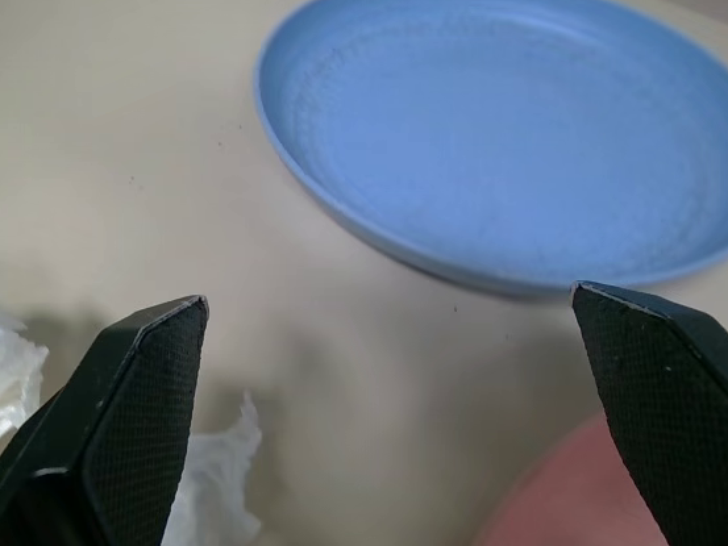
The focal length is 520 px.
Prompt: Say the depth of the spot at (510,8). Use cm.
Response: Around 26.5cm.

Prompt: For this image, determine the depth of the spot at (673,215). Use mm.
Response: I'd estimate 205mm.

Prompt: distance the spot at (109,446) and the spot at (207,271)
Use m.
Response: Approximately 0.114m.

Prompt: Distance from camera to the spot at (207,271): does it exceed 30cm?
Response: No

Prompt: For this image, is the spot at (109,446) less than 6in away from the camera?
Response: Yes

